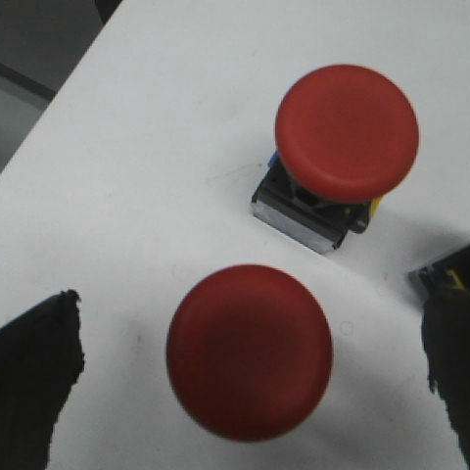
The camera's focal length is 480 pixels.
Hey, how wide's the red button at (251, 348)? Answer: Roughly 3.8cm.
